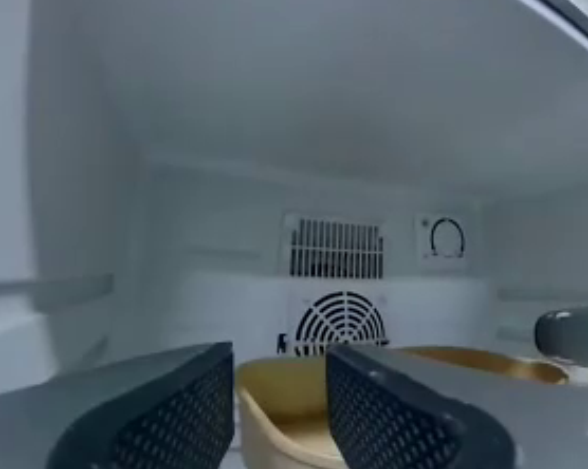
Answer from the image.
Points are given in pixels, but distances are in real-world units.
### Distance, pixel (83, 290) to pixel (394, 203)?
Best guess: 10.2 inches.

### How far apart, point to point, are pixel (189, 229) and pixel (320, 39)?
Roughly 7.0 inches.

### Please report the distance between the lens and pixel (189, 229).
9.5 inches, roughly.

